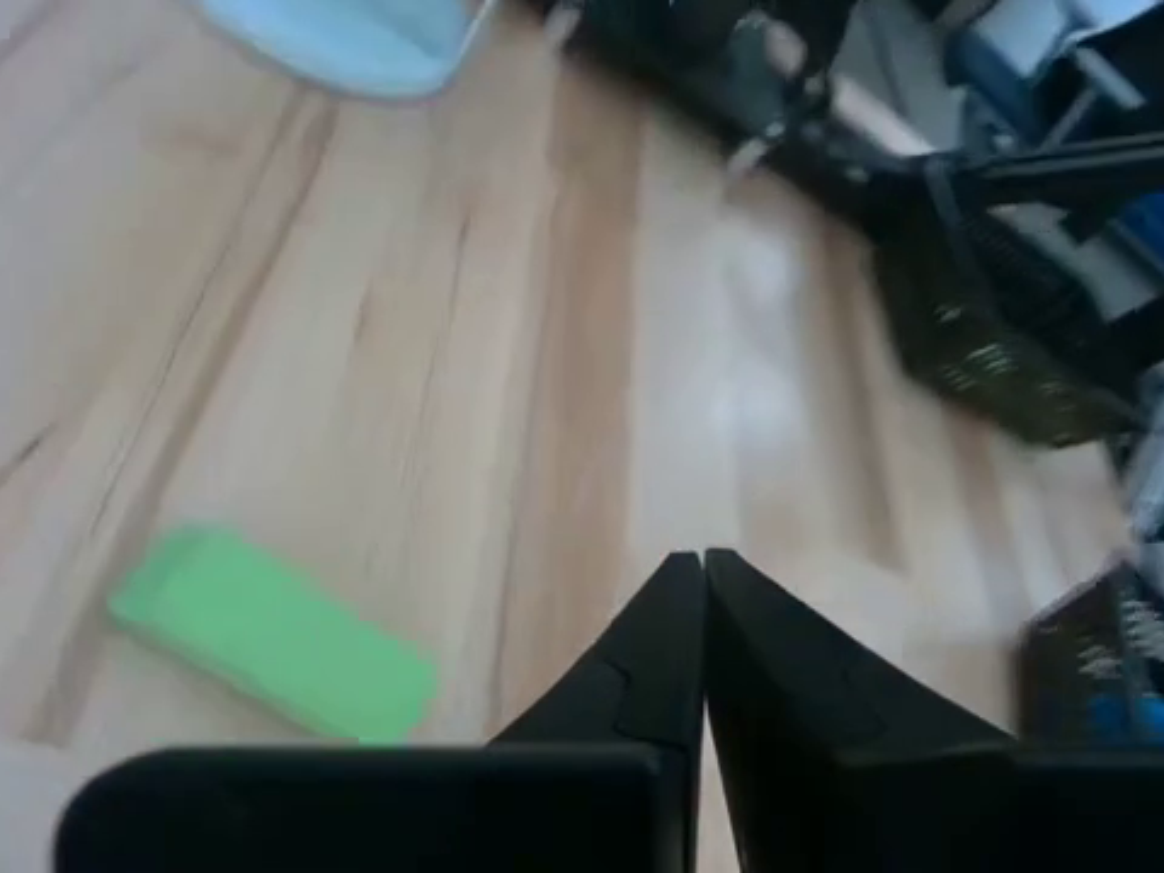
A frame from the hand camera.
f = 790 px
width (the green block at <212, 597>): 2 cm
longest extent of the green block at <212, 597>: 6 cm
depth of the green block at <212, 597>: 15 cm
